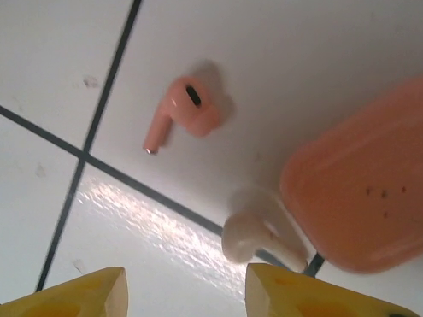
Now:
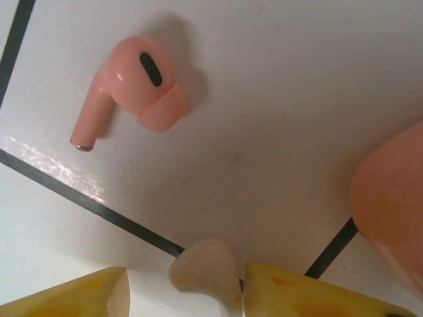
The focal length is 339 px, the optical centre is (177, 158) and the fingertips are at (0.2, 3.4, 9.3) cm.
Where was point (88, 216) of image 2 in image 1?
[154, 204]
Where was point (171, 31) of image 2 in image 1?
[207, 71]
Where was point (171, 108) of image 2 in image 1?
[208, 120]
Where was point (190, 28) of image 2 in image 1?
[220, 69]
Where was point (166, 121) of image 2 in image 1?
[204, 129]
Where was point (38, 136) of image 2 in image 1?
[121, 148]
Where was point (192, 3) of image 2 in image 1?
[221, 52]
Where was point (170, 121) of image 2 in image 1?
[207, 129]
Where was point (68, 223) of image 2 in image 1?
[140, 210]
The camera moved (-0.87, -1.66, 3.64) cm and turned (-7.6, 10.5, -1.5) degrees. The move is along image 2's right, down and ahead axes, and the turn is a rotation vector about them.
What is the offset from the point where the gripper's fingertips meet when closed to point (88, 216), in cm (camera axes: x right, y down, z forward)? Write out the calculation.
Match in image 1: (154, 204)
Lens distortion: small
Corrected for the turn = (154, 204) rotated by (7.6, -10.5, 1.5) degrees = (90, 158)
Disparity in y = 158 - 216 = -58 px
Pixels from centre = 158 - 158 = 0 px
Depth = (focal length × move down - pixels from centre × move ahead) / disparity = (339 × (-1.66) - 0 × 3.64) / (-58) = (-562.74 - 0) / (-58) = -562.74 / (-58) = 9.7 cm
Right of the camera = (x - centre x) × depth / focal length = (88 - 177) × 9.7 / 339 = -2.5 cm
Down from the camera = (y - centre y) × depth / focal length = (216 - 158) × 9.7 / 339 = 1.7 cm
From the fingertips = (right, down, depth) - fingertips = (-2.5, 1.7, 9.7) - (0.2, 3.4, 9.3) = (-2.7, -1.7, 0.4) cm
If I closed now, would that point be between the fingertips? maybe
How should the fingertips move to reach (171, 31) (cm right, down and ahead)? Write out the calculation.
Match in image 1: (207, 71)
Lens distortion: small
Corrected for the turn = (207, 71) rotated by (7.6, -10.5, 1.5) degrees = (148, 21)
Disparity in x = 148 - 171 = -23 px
Pixels from centre = 148 - 177 = -29 px
Depth = (focal length × move right - pixels from centre × move ahead) / disparity = (339 × (-0.87) - (-29) × 3.64) / (-23) = (-294.93 - (-105.56)) / (-23) = -189.37 / (-23) = 8.2 cm
Right of the camera = (x - centre x) × depth / focal length = (171 - 177) × 8.2 / 339 = -0.1 cm
Down from the camera = (y - centre y) × depth / focal length = (31 - 158) × 8.2 / 339 = -3.1 cm
From the fingertips = (right, down, depth) - fingertips = (-0.1, -3.1, 8.2) - (0.2, 3.4, 9.3) = (-0.3, -6.5, -1.1) cm
If I closed now, would that point be between the fingertips? no
